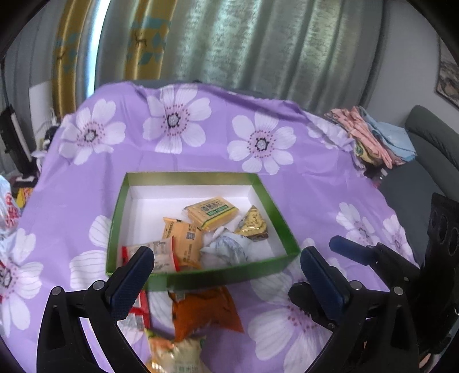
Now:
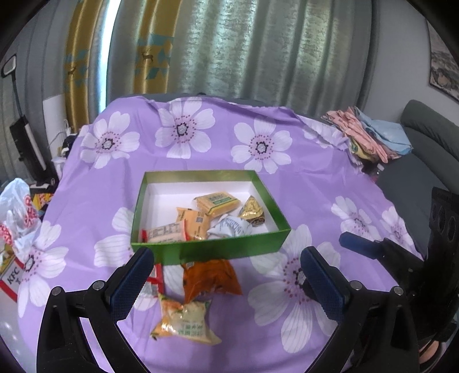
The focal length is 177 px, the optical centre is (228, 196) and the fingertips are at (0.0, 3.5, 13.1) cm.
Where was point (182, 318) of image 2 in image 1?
[173, 359]
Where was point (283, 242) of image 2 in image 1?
[288, 262]
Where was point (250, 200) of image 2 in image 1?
[252, 211]
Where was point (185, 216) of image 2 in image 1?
[173, 231]
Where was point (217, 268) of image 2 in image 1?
[213, 301]
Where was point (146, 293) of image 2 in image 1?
[130, 326]
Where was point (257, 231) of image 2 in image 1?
[258, 247]
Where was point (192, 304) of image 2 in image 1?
[184, 342]
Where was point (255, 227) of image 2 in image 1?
[256, 243]
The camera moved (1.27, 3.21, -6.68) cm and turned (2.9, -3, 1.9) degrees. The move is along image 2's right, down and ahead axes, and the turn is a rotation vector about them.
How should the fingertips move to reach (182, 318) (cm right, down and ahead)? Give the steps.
Match in image 1: (173, 359)
Lens distortion: too large to triangulate
Depth ≈ 19.3 cm
Right of the camera ≈ -6.2 cm
Down from the camera ≈ 16.7 cm
Offset = (right, down, depth) − fingertips = (-6.2, 16.7, 19.3) − (0.0, 3.5, 13.1) = (-6.2, 13.2, 6.2) cm
Between the fingers? no
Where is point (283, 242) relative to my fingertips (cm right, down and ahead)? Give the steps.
Match in image 1: (288, 262)
Lens distortion: too large to triangulate
Depth ≈ 31.4 cm
Right of the camera ≈ 10.4 cm
Down from the camera ≈ 8.6 cm
Offset = (right, down, depth) − fingertips = (10.4, 8.6, 31.4) − (0.0, 3.5, 13.1) = (10.4, 5.1, 18.3) cm
Between the fingers? no
